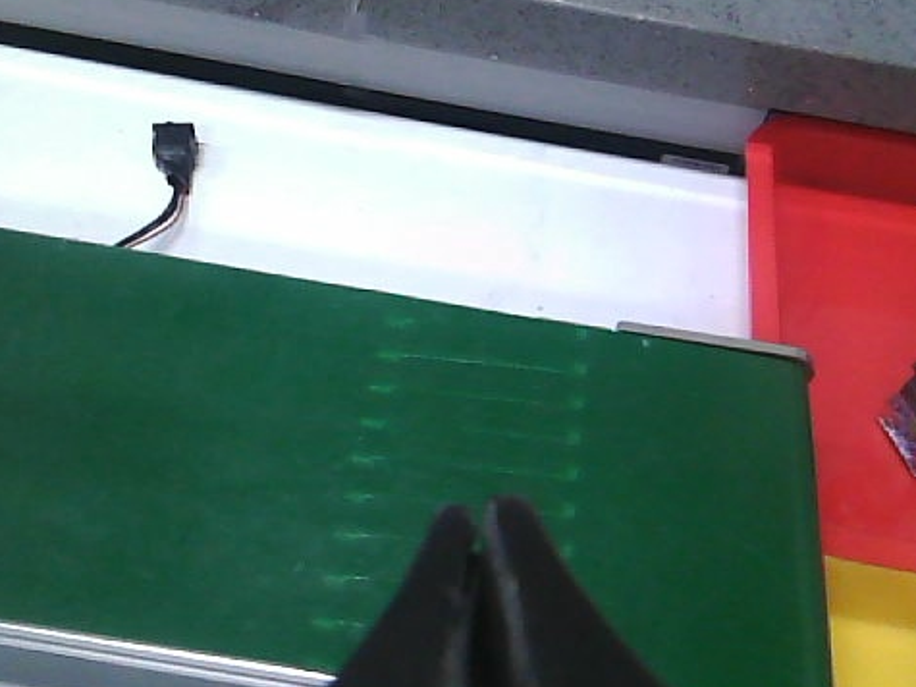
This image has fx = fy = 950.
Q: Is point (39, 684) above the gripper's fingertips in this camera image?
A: No
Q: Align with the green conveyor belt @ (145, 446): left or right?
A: Left
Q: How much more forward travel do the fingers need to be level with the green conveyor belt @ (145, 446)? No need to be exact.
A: 20 centimeters
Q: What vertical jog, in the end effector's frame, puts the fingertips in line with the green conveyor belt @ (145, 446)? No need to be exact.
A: Down by 9 centimeters
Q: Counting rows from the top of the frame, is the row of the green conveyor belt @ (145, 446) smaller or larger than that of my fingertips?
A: Smaller
